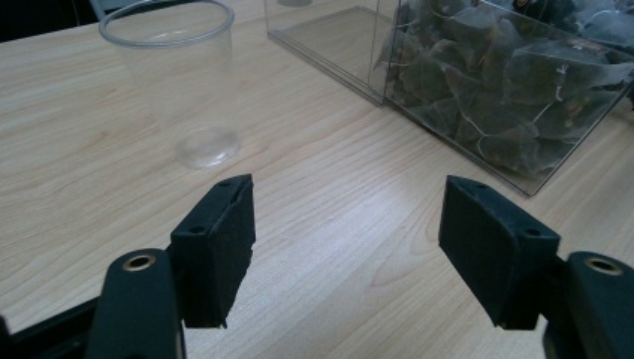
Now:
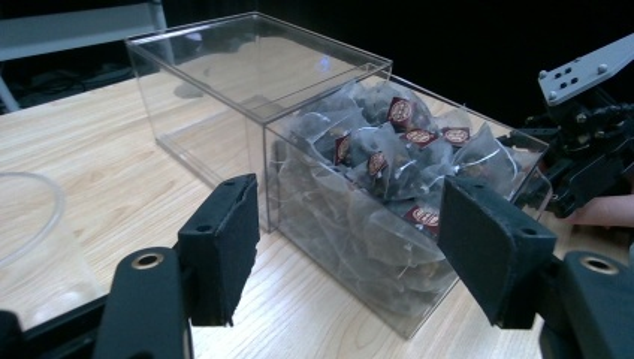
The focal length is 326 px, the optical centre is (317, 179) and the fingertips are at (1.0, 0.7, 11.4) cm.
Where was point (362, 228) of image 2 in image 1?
[502, 66]
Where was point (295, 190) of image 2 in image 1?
[422, 47]
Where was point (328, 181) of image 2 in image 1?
[469, 19]
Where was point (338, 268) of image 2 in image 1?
[457, 131]
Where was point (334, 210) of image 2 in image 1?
[469, 55]
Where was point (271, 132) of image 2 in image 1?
out of view
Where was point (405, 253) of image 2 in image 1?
[556, 79]
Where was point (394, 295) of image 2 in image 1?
[523, 145]
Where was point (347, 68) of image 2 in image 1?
out of view
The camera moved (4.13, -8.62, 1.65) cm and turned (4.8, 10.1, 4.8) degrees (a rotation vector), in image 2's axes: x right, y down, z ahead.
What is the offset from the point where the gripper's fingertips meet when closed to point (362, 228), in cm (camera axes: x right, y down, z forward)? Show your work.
Same point in image 1: (502, 66)
Lens distortion: small
Without the rotation = (502, 66) rotated by (-4.8, -10.1, -4.8) degrees = (421, 92)
Parallax in y = 92 - 228 = -136 px
Pixels from centre = 92 - 179 = -87 px
Depth = (focal length * move down - pixels from centre * move ahead) / parallax = (326 * (-8.62) - (-87) * 1.65) / (-136) = (-2810.12 - (-143.55)) / (-136) = -2666.57 / (-136) = 19.6 cm
Right of the camera = (x - centre x) * depth / focal length = (362 - 317) * 19.6 / 326 = 2.7 cm
Down from the camera = (y - centre y) * depth / focal length = (228 - 179) * 19.6 / 326 = 2.9 cm
Offset = (right, down, depth) - fingertips = (2.7, 2.9, 19.6) - (1.0, 0.7, 11.4) = (1.7, 2.2, 8.2) cm
If I closed now, would that point be between the fingertips? no
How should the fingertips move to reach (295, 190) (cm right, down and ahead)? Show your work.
Same point in image 1: (422, 47)
Lens distortion: small
Without the rotation = (422, 47) rotated by (-4.8, -10.1, -4.8) degrees = (350, 77)
Parallax in y = 77 - 190 = -113 px
Pixels from centre = 77 - 179 = -102 px
Depth = (focal length * move down - pixels from centre * move ahead) / parallax = (326 * (-8.62) - (-102) * 1.65) / (-113) = (-2810.12 - (-168.3)) / (-113) = -2641.82 / (-113) = 23.4 cm
Right of the camera = (x - centre x) * depth / focal length = (295 - 317) * 23.4 / 326 = -1.6 cm
Down from the camera = (y - centre y) * depth / focal length = (190 - 179) * 23.4 / 326 = 0.8 cm
Offset = (right, down, depth) - fingertips = (-1.6, 0.8, 23.4) - (1.0, 0.7, 11.4) = (-2.6, 0.1, 12.0) cm
If I closed now, would that point be between the fingertips? no
